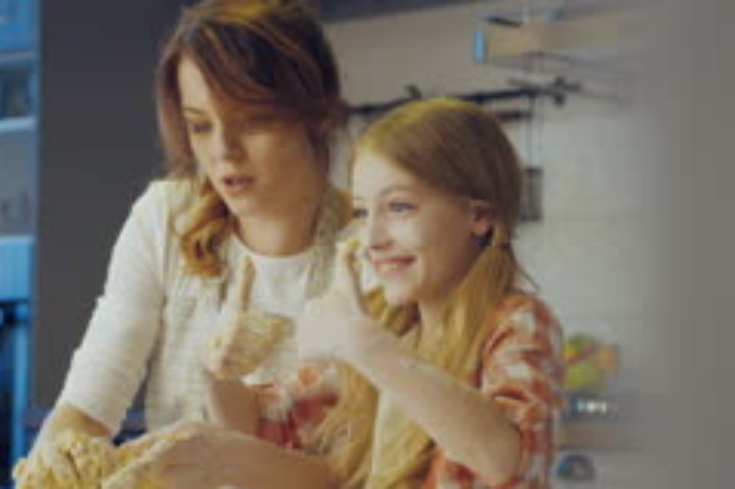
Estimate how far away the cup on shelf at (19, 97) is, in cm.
390.8
